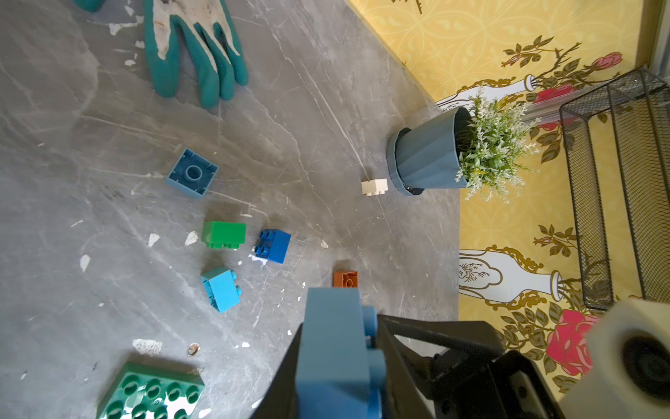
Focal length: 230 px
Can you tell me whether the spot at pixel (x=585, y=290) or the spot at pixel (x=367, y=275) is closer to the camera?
the spot at pixel (x=367, y=275)
